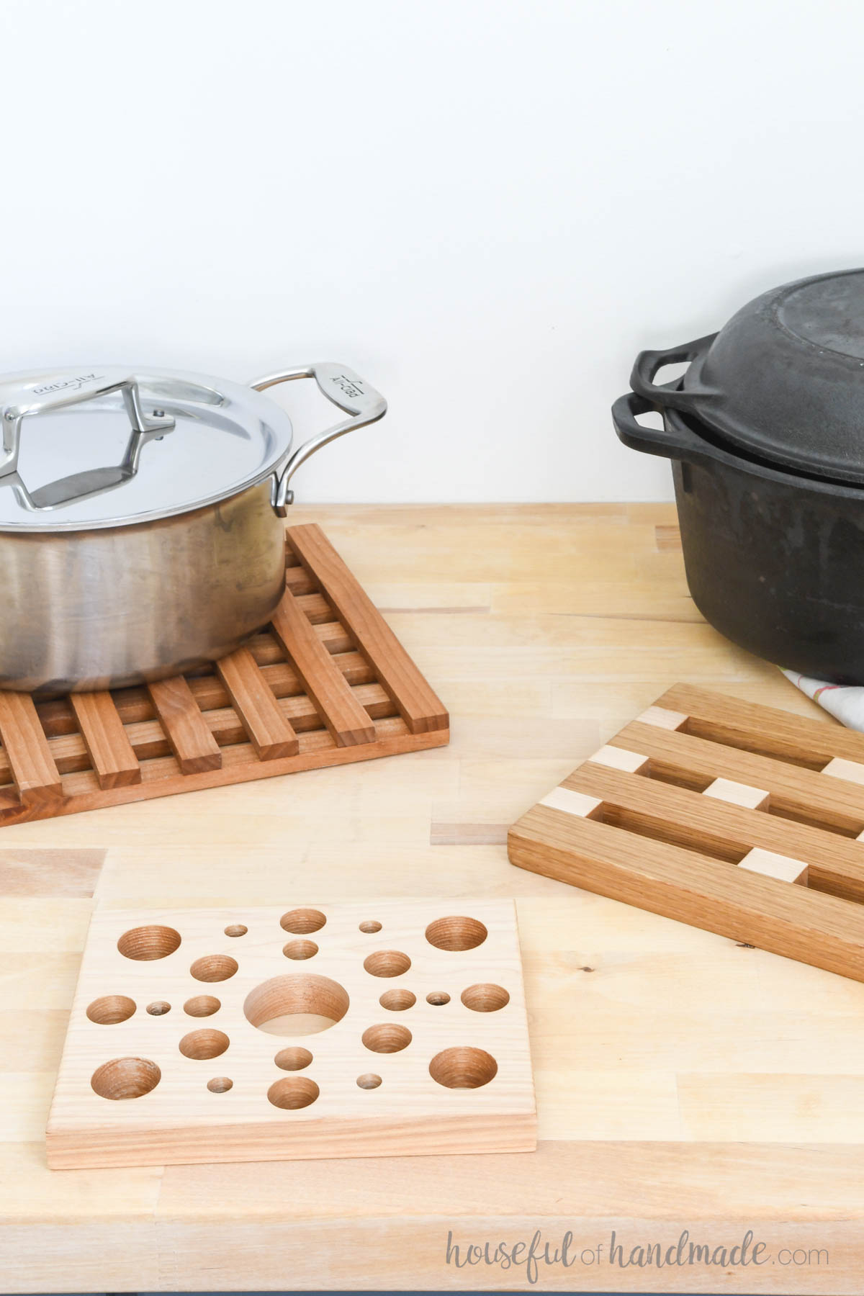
Question: From where the camera sits, does the spot at (680, 1106) lie nearer than the spot at (83, 572)?
[a] Yes
[b] No
Answer: [a] Yes

Question: Next: the large round hole at (296, 1004) or the wood slat at (371, 633), which is closer to the camera?
[a] the large round hole
[b] the wood slat
Answer: [a] the large round hole

Question: Compute the depth of the spot at (225, 25) in camera coordinates.
[a] 107.7cm
[b] 51.9cm
[c] 223.6cm
Answer: [a] 107.7cm

Question: Give the depth of the spot at (81, 729) relative to the camera.
[a] 90.9cm
[b] 965.5cm
[c] 199.8cm
[d] 439.2cm
Answer: [a] 90.9cm

Question: For the log: distance between the large round hole at (296, 1004) and the wood slat at (371, 633)?
[a] 7.3cm
[b] 14.7cm
[c] 29.6cm
Answer: [c] 29.6cm

